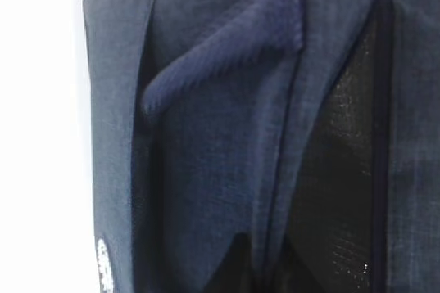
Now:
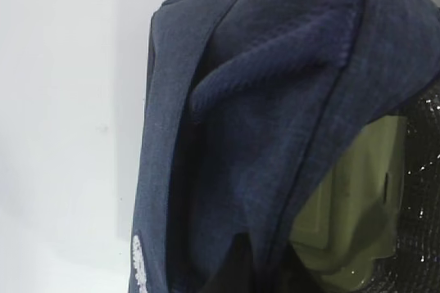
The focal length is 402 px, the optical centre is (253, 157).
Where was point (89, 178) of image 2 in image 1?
[34, 152]
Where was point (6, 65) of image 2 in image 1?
out of view
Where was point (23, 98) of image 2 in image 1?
out of view
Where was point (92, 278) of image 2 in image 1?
[23, 260]
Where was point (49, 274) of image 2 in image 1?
out of view
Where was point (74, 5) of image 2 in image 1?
out of view
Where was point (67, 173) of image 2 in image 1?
[8, 143]
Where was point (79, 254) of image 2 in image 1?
[11, 232]
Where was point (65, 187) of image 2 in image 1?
[4, 157]
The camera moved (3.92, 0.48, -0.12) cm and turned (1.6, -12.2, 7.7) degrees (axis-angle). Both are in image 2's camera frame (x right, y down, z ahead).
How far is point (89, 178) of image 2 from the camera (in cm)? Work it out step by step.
In image 1: (34, 152)
Lens distortion: small
Without the rotation = (34, 152) rotated by (-1.6, 12.2, -7.7) degrees = (136, 185)
Parallax in x = 136 - 89 = 47 px
Pixels from centre = 136 - 253 = -117 px
Depth = (focal length × move right - pixels from centre × move ahead) / parallax = (402 × 3.92 - (-117) × (-0.12)) / 47 = (1575.84 - 14.04) / 47 = 1561.8 / 47 = 33.2 cm
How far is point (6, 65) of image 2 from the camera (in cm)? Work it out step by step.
In image 1: out of view, so can't triangulate
Estimated depth ≈ 31.7 cm
